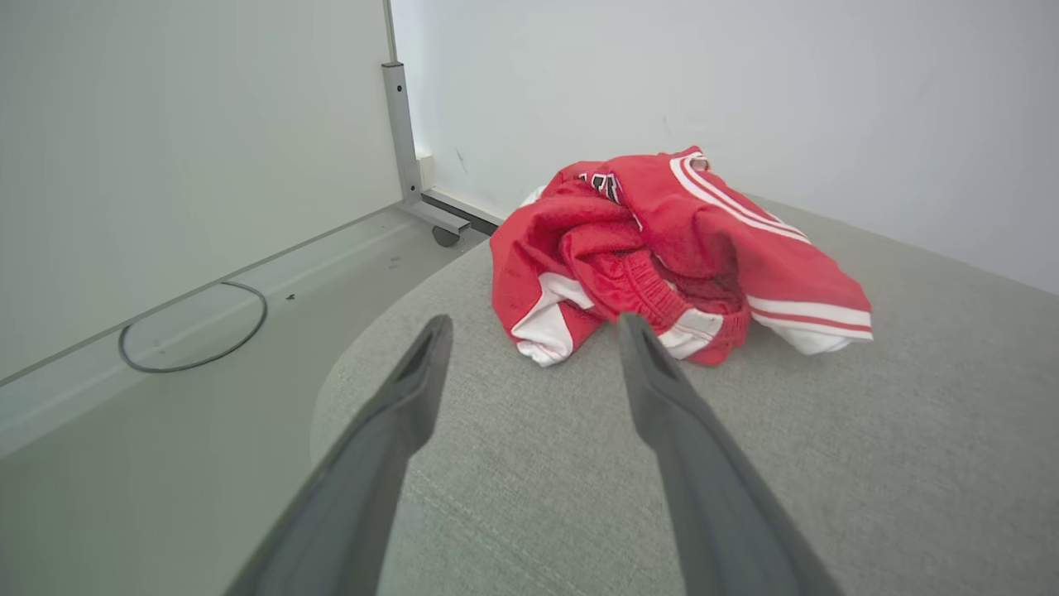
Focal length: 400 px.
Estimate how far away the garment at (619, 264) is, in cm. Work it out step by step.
True size ≈ 21.3 cm
Opposite edges: (493, 278), (811, 244)
Apparent size = sqrt((811 - 493)^2 + (278 - 244)^2) = 320 px
Distance = focal length * true size / apparent size = 400 * 21.3 / 320 = 26.6 cm
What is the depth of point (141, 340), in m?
0.732
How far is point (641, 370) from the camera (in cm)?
8.8
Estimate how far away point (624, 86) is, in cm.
67.2
